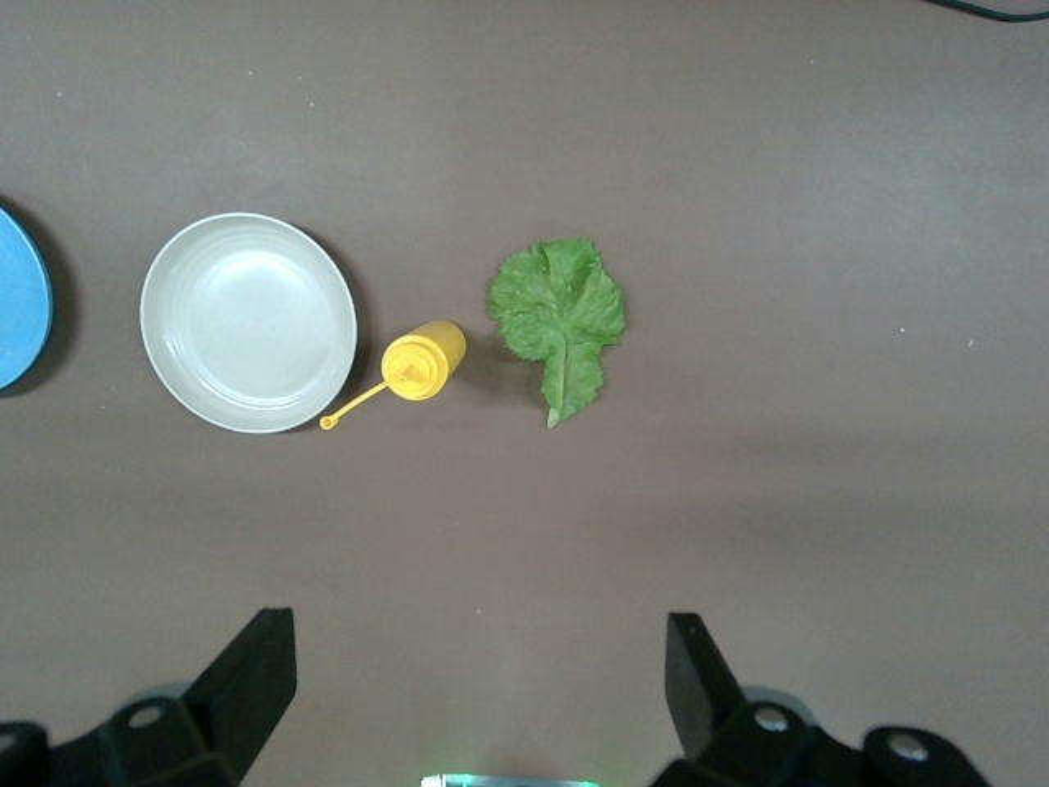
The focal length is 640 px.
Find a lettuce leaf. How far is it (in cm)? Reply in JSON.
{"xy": [554, 302], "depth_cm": 56.5}
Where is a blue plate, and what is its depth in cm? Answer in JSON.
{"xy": [23, 274], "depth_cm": 57.3}
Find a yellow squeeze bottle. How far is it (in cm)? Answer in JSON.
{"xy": [420, 359], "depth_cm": 43.8}
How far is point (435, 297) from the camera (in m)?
0.581
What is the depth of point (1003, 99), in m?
0.531
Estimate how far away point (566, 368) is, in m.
0.572
